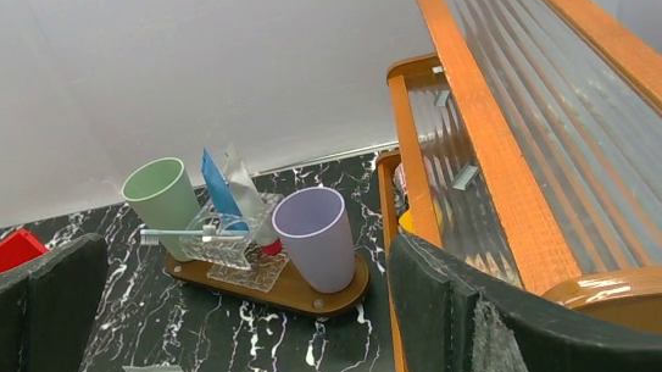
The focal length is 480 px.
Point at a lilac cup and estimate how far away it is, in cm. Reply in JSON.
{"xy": [313, 209], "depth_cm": 53.4}
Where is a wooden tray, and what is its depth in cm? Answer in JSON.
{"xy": [291, 293], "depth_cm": 56.3}
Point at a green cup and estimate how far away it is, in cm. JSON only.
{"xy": [165, 175], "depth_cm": 64.5}
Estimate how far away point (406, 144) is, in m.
0.489
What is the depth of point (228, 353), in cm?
55.8
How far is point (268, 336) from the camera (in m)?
0.558
